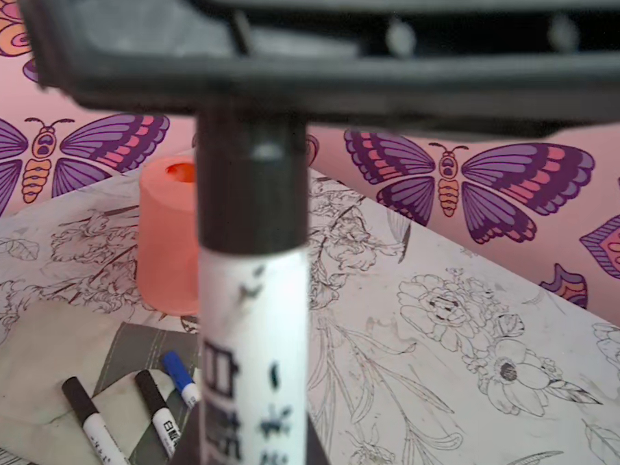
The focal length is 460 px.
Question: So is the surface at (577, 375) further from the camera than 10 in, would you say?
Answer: Yes.

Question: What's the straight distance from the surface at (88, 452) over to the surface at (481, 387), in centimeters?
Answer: Roughly 34.5 cm.

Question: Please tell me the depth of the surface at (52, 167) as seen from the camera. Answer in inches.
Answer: Roughly 21.1 in from the viewpoint.

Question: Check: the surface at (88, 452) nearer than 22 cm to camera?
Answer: No.

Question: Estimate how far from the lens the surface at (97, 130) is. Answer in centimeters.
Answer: The surface at (97, 130) sits about 56.7 cm away.

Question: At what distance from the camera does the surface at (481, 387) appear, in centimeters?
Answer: Its depth is about 47.7 cm.

